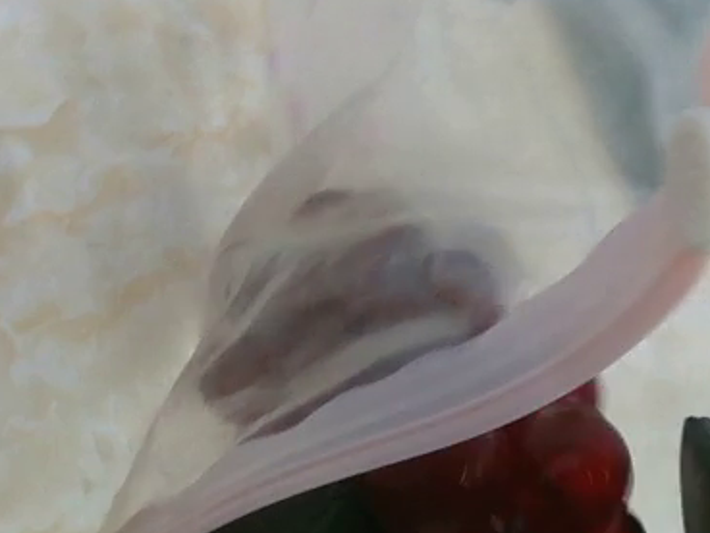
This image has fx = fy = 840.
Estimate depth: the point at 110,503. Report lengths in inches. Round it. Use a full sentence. The range from the camera to the point at 110,503 is 11 in.
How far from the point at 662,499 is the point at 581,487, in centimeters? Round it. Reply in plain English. Straight-line distance, the point at 581,487 to the point at 662,499: 39 cm.
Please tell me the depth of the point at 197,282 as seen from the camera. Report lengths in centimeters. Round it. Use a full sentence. Along the camera's viewing axis, the point at 197,282 is 32 cm out.
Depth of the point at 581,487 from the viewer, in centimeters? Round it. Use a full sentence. The point at 581,487 appears at a camera distance of 12 cm.
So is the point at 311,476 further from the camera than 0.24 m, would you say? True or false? False
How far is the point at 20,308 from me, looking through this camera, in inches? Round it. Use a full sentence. The z-distance from the camera to the point at 20,308 is 11 in.
